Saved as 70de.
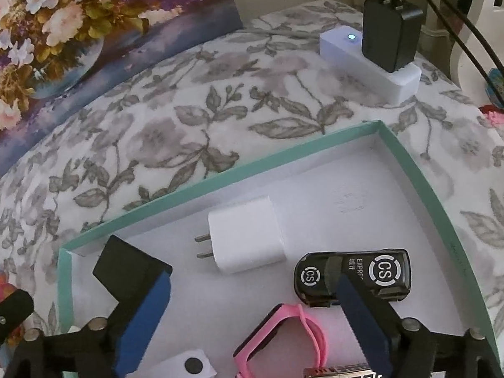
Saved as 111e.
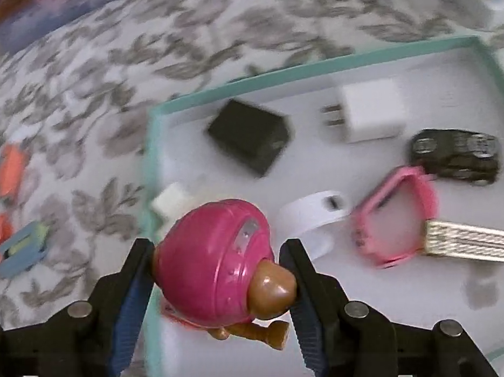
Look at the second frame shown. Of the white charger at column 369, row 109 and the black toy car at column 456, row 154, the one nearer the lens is the black toy car.
